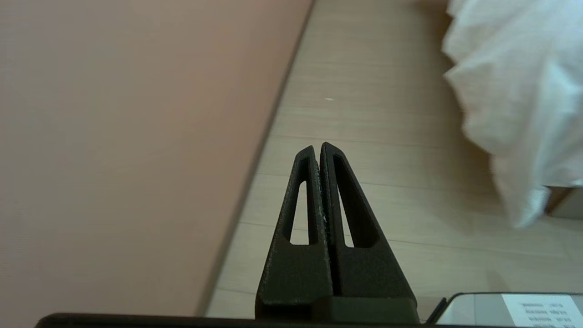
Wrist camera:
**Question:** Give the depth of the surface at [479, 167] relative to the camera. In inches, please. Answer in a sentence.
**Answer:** Seen from the camera, the surface at [479, 167] lies at a depth of 38.4 inches.

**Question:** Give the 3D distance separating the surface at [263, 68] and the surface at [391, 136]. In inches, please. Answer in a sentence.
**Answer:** The vector from the surface at [263, 68] to the surface at [391, 136] has a length of 20.5 inches.

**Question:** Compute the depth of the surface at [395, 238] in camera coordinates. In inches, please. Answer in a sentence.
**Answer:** Relative to the camera, the surface at [395, 238] sits at a depth of 32.2 inches.

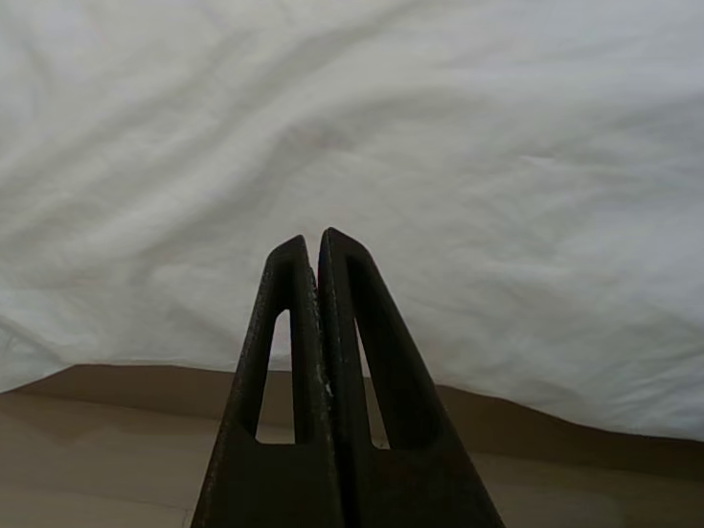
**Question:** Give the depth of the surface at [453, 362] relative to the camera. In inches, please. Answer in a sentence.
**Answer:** Seen from the camera, the surface at [453, 362] lies at a depth of 17.0 inches.

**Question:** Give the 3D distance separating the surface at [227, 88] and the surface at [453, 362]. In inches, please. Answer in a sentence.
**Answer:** The vector from the surface at [227, 88] to the surface at [453, 362] has a length of 9.0 inches.

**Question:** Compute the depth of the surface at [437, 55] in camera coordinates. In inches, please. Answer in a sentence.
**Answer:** Relative to the camera, the surface at [437, 55] sits at a depth of 14.7 inches.

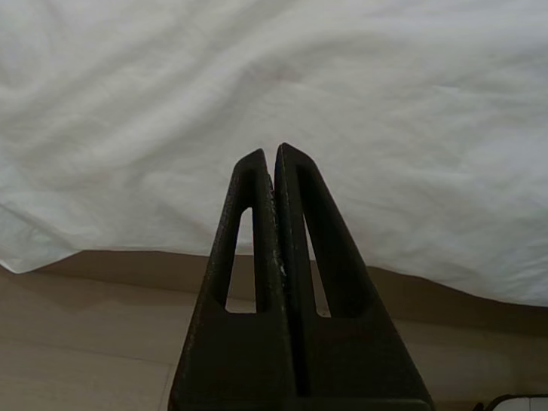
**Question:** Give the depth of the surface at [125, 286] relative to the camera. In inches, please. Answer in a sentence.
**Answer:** Seen from the camera, the surface at [125, 286] lies at a depth of 33.4 inches.

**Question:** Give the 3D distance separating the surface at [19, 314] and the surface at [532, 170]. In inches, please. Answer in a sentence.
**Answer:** The vector from the surface at [19, 314] to the surface at [532, 170] has a length of 30.9 inches.

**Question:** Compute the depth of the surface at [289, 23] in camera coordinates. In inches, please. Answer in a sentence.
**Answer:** Relative to the camera, the surface at [289, 23] sits at a depth of 14.6 inches.

